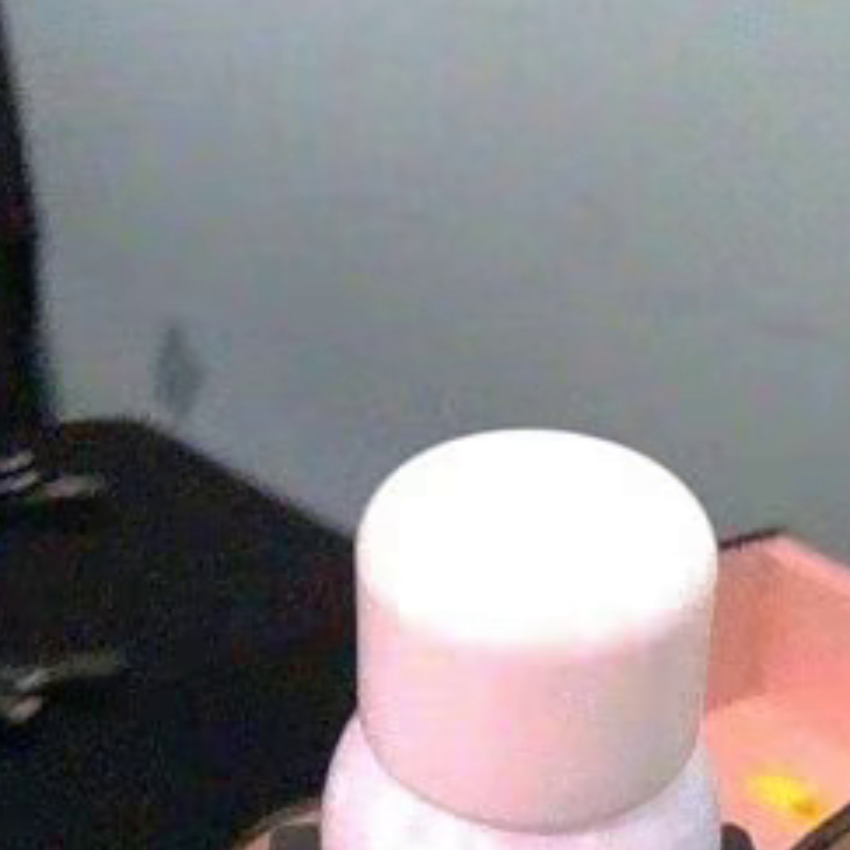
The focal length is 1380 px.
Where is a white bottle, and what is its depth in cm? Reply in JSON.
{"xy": [519, 809], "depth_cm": 11.8}
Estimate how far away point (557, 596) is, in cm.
11.1
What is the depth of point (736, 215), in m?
0.494
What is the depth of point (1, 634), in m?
0.663
